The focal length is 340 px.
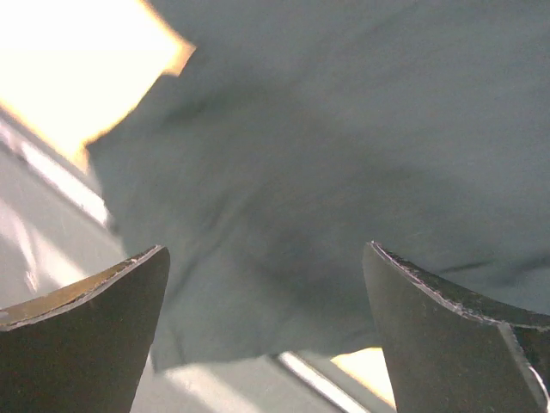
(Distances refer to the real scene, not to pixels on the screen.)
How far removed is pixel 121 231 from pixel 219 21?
0.151 meters

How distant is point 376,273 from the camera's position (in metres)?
0.132

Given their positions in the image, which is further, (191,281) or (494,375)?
(191,281)

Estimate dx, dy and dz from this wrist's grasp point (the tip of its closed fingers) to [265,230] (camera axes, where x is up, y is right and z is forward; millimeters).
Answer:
(6, -2, 60)

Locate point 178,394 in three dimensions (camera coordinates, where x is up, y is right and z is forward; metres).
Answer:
(-0.139, -0.074, 0.252)

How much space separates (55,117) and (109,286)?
0.189 metres

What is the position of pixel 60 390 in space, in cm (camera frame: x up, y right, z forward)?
(-4.1, -4.9, 7.6)

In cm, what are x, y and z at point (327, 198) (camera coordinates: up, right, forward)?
(0.6, 2.9, 19.5)

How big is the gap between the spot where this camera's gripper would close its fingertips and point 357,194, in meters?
0.071

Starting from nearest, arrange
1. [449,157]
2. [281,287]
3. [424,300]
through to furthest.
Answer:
[424,300] < [449,157] < [281,287]

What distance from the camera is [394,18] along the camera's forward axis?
0.554ft

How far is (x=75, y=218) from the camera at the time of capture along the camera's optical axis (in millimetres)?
244

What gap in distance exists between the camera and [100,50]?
0.212 m

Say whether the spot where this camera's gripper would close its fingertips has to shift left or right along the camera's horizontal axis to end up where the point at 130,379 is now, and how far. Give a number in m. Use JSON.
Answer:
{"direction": "left", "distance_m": 0.043}

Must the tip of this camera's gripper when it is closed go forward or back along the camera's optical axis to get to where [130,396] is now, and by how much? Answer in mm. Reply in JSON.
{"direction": "back", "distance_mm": 38}

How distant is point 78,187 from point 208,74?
0.409ft

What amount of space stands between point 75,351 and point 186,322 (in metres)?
0.163

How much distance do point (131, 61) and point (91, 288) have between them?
0.543 ft

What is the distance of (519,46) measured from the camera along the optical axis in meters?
0.158

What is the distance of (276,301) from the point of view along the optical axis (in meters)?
0.217

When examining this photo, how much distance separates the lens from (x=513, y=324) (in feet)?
0.202

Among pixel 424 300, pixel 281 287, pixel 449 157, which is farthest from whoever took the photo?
pixel 281 287

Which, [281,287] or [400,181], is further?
[281,287]

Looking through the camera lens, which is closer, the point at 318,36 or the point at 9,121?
the point at 318,36

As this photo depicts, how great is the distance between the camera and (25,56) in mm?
226

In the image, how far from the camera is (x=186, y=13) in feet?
0.637

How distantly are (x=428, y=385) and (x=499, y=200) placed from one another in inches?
4.91
